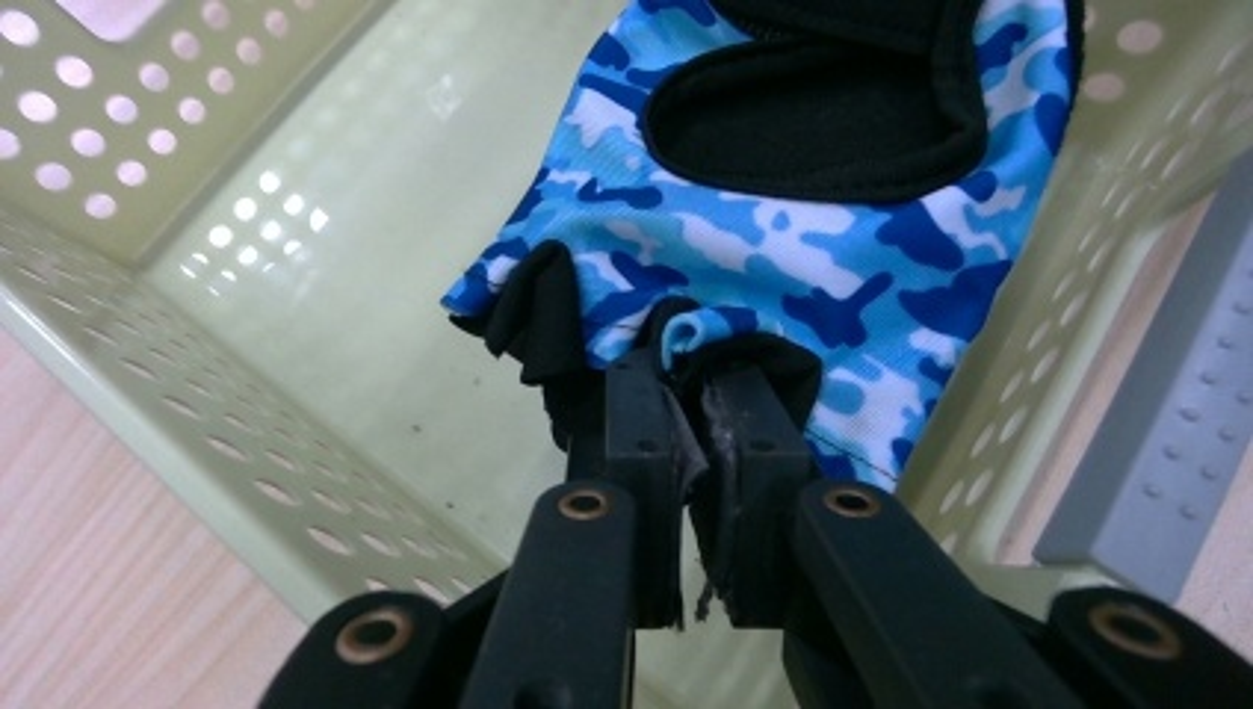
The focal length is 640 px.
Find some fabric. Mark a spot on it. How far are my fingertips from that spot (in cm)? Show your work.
Where the fingertips would meet: at (684, 391), depth ≈ 11.2 cm
Fabric: at (849, 273), depth ≈ 8.0 cm
Forward = object depth − fingertip depth = 8.0 − 11.2 = -3.2 cm
Right of the fingertips ≈ 1.8 cm
Down from the fingertips ≈ -1.7 cm
Distance = √(forward² + right² + down²) = √((-3.2)² + 1.8² + (-1.7)²) = 4.0 cm
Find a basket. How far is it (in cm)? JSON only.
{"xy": [273, 155], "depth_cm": 23.6}
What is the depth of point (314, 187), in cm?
22.6
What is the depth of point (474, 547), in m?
0.165
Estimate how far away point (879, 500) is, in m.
0.067
